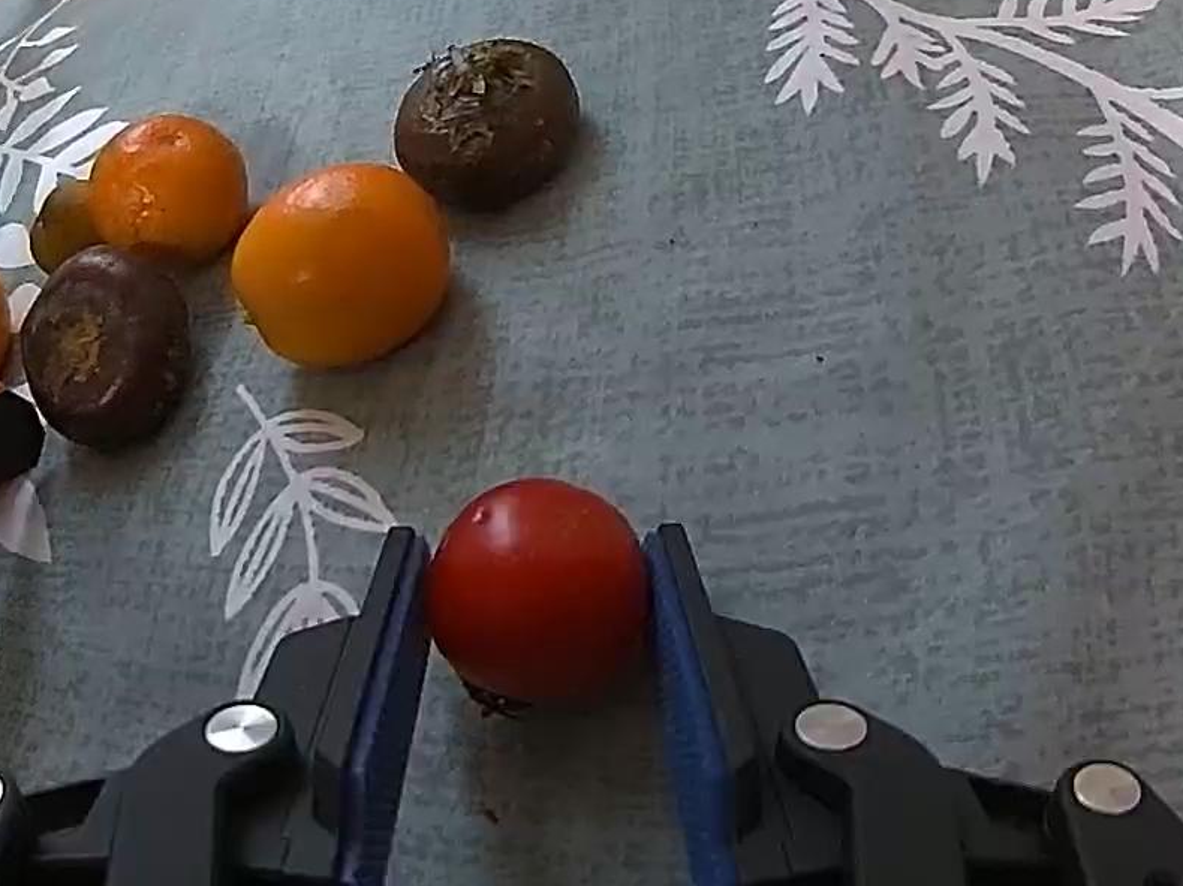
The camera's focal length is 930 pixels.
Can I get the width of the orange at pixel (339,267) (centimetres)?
Around 4.1 centimetres
